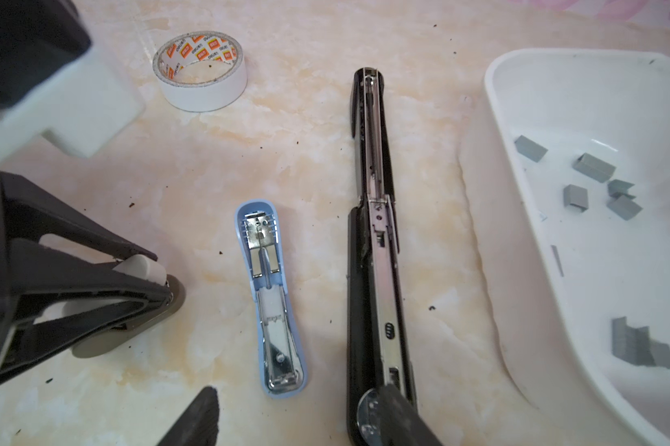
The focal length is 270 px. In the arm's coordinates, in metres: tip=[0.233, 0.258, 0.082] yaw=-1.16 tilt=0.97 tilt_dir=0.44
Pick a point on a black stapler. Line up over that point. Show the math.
Black stapler: at (375, 261)
Going straight down, the gripper lands at: (298, 402)
Gap right in the picture ≈ 0.049 m
Gap up in the picture ≈ 0.072 m
Picture right, in the arm's axes = (cos(yaw), sin(yaw)) = (cos(-1.16), sin(-1.16)) = (0.399, -0.917)
Picture up, in the arm's axes = (-sin(yaw), cos(yaw)) = (0.917, 0.399)
Move = gap right × picture right + gap up × picture up = 0.049 × (0.399, -0.917) + 0.072 × (0.917, 0.399) = (0.086, -0.016) m
New position = tip + move = (0.233, 0.258) + (0.086, -0.016) = (0.319, 0.242) m
Length of the move = √(0.086² + (-0.016)²) = 0.087 m
Lined up to begin with (within 0.02 m)? 0.087 ≥ 0.02, so no
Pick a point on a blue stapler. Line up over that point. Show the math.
Blue stapler: at (275, 304)
Going straight down, the gripper lands at: (298, 402)
Gap right in the picture ≈ -0.014 m
Gap up in the picture ≈ 0.051 m
Picture right, in the arm's axes = (cos(yaw), sin(yaw)) = (cos(-1.16), sin(-1.16)) = (0.399, -0.917)
Picture up, in the arm's axes = (-sin(yaw), cos(yaw)) = (0.917, 0.399)
Move = gap right × picture right + gap up × picture up = -0.014 × (0.399, -0.917) + 0.051 × (0.917, 0.399) = (0.041, 0.033) m
New position = tip + move = (0.233, 0.258) + (0.041, 0.033) = (0.274, 0.291) m
Length of the move = √(0.041² + 0.033²) = 0.053 m
Lined up to begin with (within 0.02 m)? 0.053 ≥ 0.02, so no
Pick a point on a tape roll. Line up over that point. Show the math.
Tape roll: at (199, 71)
Going straight down, the gripper lands at: (298, 402)
Gap right in the picture ≈ -0.106 m
Gap up in the picture ≈ 0.302 m
Picture right, in the arm's axes = (cos(yaw), sin(yaw)) = (cos(-1.16), sin(-1.16)) = (0.399, -0.917)
Picture up, in the arm's axes = (-sin(yaw), cos(yaw)) = (0.917, 0.399)
Move = gap right × picture right + gap up × picture up = -0.106 × (0.399, -0.917) + 0.302 × (0.917, 0.399) = (0.235, 0.218) m
New position = tip + move = (0.233, 0.258) + (0.235, 0.218) = (0.468, 0.476) m
Length of the move = √(0.235² + 0.218²) = 0.321 m
Lined up to begin with (within 0.02 m)? 0.321 ≥ 0.02, so no
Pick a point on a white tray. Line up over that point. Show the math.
White tray: at (500, 202)
Going straight down, the gripper lands at: (298, 402)
Gap right in the picture ≈ 0.125 m
Gap up in the picture ≈ 0.099 m
Picture right, in the arm's axes = (cos(yaw), sin(yaw)) = (cos(-1.16), sin(-1.16)) = (0.399, -0.917)
Picture up, in the arm's axes = (-sin(yaw), cos(yaw)) = (0.917, 0.399)
Move = gap right × picture right + gap up × picture up = 0.125 × (0.399, -0.917) + 0.099 × (0.917, 0.399) = (0.141, -0.075) m
New position = tip + move = (0.233, 0.258) + (0.141, -0.075) = (0.374, 0.183) m
Length of the move = √(0.141² + (-0.075)²) = 0.160 m
Lined up to begin with (within 0.02 m)? 0.160 ≥ 0.02, so no
